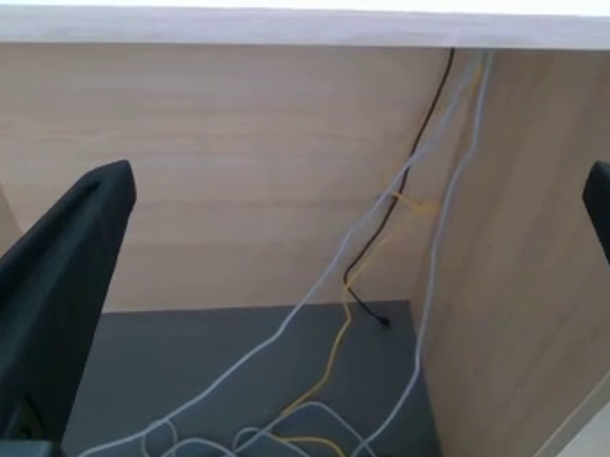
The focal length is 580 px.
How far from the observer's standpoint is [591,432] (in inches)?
25.15

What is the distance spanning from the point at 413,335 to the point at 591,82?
73.3cm

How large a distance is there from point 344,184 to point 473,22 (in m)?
0.777

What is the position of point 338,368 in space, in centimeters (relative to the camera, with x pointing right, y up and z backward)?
(6.7, -27.8, -116.8)

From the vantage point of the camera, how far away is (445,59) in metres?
0.822

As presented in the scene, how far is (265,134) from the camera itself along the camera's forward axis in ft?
2.973

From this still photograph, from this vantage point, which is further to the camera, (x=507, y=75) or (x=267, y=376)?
(x=267, y=376)

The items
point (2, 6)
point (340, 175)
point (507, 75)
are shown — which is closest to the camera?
point (2, 6)

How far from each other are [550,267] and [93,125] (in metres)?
0.661

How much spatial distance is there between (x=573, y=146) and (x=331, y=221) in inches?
20.22

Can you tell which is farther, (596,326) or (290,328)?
(290,328)

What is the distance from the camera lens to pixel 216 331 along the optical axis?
3.939 ft

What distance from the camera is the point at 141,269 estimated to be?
44.66 inches

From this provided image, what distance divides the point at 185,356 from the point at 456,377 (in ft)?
1.704

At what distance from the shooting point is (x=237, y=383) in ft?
3.751

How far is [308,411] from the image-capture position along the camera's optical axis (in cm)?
112.0

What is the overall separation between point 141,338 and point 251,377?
0.775 feet

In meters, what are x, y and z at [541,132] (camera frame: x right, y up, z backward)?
(0.280, 0.113, -0.681)

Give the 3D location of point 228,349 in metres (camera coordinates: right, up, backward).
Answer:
(-0.152, -0.241, -1.180)

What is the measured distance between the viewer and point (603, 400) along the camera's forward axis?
0.591 meters

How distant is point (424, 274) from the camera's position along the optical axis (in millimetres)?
1146

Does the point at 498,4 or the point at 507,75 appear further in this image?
the point at 507,75

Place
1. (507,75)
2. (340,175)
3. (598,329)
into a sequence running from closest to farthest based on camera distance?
(598,329), (507,75), (340,175)
